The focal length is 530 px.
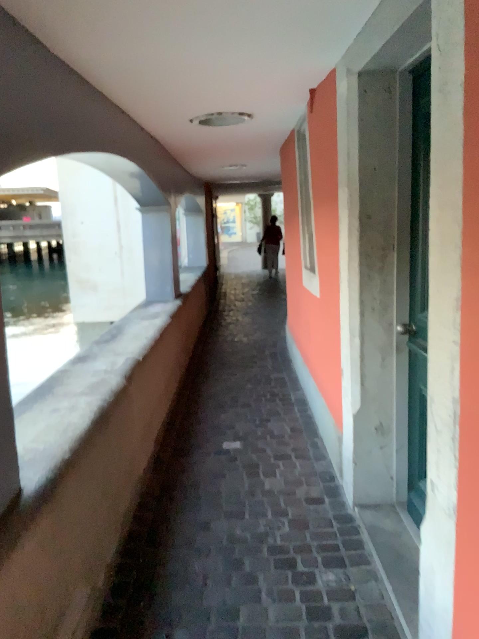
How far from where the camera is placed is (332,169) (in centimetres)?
259

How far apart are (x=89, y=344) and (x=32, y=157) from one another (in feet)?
5.52

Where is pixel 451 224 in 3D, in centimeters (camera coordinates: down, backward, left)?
(-20, -123, -49)

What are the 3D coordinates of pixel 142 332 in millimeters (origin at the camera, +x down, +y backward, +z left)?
(128, -3504, 632)

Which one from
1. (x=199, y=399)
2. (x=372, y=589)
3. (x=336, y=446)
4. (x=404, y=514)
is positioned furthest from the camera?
(x=199, y=399)

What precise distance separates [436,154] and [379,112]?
1.00 m

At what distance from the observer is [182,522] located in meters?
2.40

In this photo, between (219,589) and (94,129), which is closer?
(219,589)

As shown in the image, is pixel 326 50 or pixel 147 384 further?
pixel 147 384

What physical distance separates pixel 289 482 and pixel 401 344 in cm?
93

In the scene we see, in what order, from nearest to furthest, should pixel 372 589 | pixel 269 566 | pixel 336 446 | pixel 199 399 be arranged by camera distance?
pixel 372 589
pixel 269 566
pixel 336 446
pixel 199 399

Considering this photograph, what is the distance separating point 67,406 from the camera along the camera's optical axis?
211 cm

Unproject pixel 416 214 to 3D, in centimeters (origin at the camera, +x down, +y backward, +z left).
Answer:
(-41, -222, -74)

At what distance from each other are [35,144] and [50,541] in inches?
46.8

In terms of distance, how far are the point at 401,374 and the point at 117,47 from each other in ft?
5.73

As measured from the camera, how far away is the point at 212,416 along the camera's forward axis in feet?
11.9

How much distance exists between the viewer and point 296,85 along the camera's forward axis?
2646 mm

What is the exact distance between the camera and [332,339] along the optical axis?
2.88 meters

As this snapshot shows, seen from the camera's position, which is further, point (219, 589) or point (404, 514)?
point (404, 514)

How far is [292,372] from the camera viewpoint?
4.49 meters

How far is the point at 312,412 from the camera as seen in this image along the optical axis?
3328 mm

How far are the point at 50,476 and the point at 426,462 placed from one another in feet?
3.50

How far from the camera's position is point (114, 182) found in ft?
12.6
